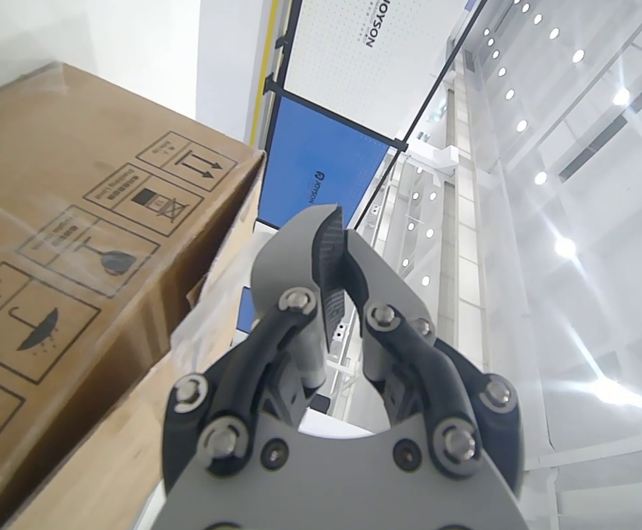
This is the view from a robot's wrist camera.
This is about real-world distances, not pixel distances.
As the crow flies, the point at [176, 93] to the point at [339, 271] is 0.35 metres.
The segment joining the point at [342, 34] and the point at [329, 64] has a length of 0.21 metres.
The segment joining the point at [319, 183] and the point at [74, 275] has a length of 2.78 metres.
